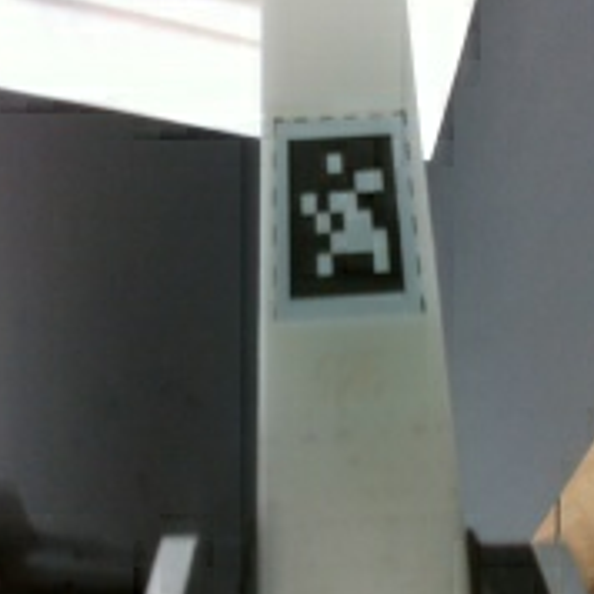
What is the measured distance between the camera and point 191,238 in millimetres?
246

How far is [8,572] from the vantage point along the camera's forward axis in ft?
1.383

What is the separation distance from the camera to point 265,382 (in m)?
0.074

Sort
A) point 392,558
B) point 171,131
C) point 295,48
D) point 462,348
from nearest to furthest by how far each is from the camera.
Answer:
point 392,558
point 295,48
point 171,131
point 462,348

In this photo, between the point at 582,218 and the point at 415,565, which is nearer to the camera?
the point at 415,565

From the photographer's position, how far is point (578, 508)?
2.317 metres

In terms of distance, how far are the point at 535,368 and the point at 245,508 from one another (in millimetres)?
199

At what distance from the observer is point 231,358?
29.0cm

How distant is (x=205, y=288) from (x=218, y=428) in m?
0.078

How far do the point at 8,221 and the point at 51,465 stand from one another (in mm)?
132

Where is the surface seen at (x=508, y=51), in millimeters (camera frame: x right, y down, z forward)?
(80, -52, 196)

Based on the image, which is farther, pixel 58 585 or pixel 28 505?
pixel 58 585

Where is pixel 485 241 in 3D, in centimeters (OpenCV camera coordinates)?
(8.9, -1.5, 24.4)

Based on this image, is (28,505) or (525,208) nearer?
(525,208)

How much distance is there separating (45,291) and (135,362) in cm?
4.9

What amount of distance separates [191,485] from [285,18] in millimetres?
278

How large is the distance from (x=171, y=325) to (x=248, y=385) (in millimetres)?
50

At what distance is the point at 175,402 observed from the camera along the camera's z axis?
1.016 ft

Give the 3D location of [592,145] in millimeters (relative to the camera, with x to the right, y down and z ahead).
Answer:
(124, -36, 216)

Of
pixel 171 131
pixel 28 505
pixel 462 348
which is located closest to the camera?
pixel 171 131

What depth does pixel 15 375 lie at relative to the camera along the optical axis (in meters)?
0.298

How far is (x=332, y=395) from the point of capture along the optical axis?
7.3 cm

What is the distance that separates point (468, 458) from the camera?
0.339 m
